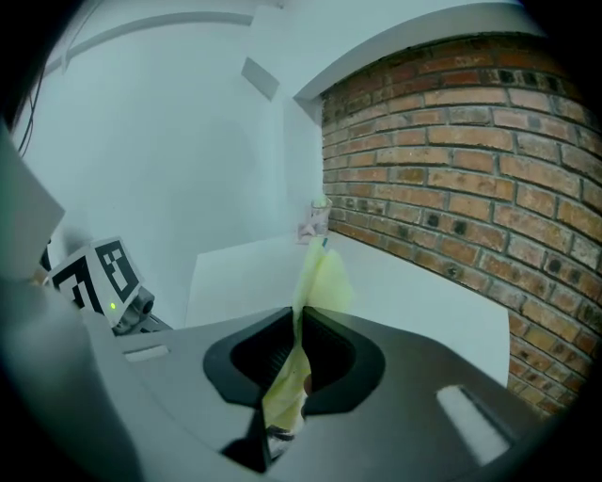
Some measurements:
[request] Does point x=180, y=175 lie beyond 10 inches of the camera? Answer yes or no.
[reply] Yes
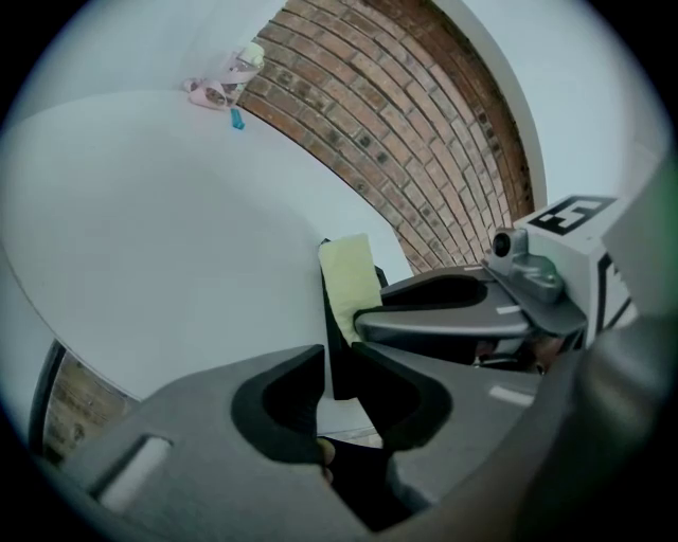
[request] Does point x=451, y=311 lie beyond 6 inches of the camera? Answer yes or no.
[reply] No
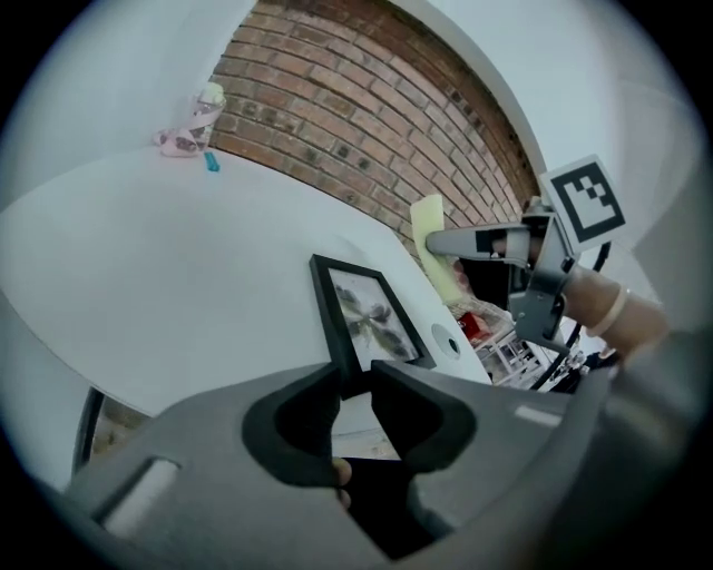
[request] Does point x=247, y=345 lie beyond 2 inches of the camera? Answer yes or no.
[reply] Yes
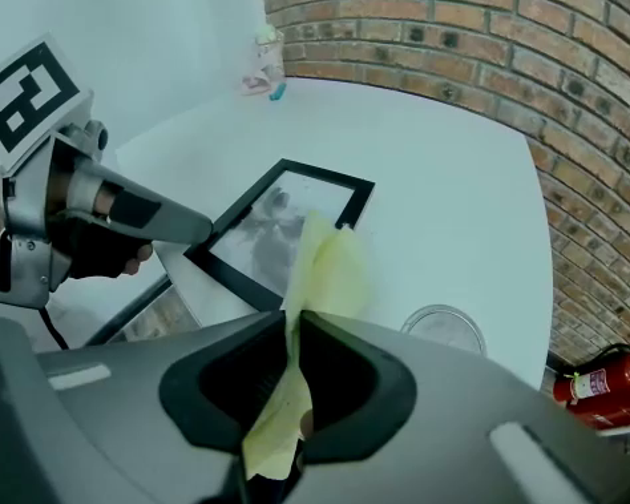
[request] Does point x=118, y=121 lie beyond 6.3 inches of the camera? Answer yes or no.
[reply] Yes
